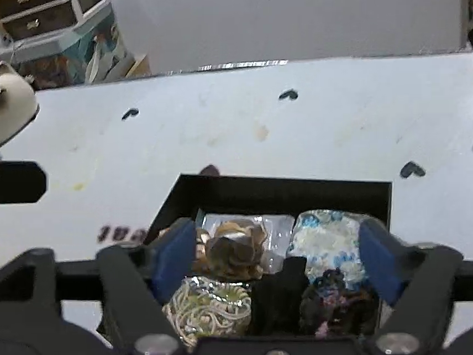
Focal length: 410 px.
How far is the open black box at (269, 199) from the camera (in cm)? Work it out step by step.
Physical size ≈ 20.3 cm
Edge pixels: (160, 207), (391, 192)
Size in pixels = √((391 − 160)² + (207 − 192)²) = 231 px
Depth = focal length × physical size / size in pixels = 410 × 20.3 / 231 = 36.0 cm
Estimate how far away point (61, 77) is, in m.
1.108
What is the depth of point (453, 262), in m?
0.083
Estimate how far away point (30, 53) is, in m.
1.094
